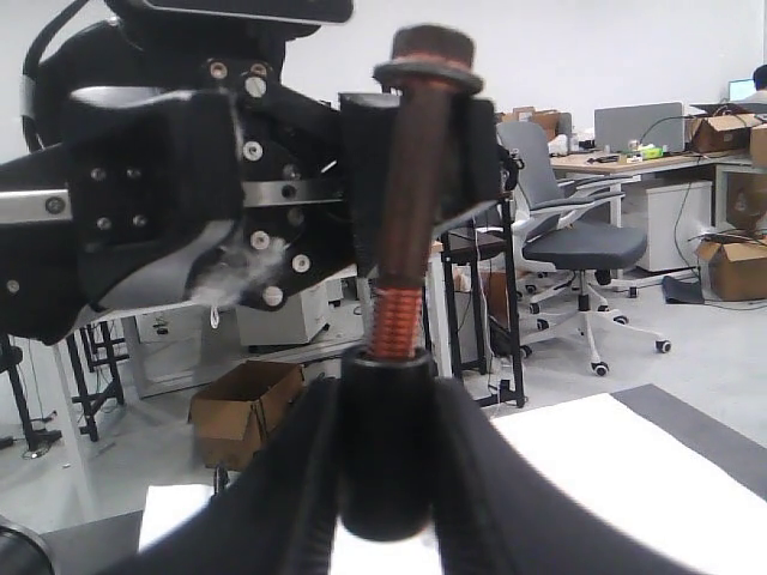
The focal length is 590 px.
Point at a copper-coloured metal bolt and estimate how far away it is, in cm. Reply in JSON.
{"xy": [412, 203], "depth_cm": 10.2}
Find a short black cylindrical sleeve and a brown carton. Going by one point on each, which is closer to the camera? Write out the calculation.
Short black cylindrical sleeve: at (385, 443), depth ≈ 10.5 cm
Brown carton: at (247, 407), depth ≈ 194.7 cm
Comparison: 10.5 < 194.7
Answer: short black cylindrical sleeve
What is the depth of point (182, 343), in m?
3.383
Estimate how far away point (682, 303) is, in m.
3.102
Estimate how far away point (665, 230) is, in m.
3.409
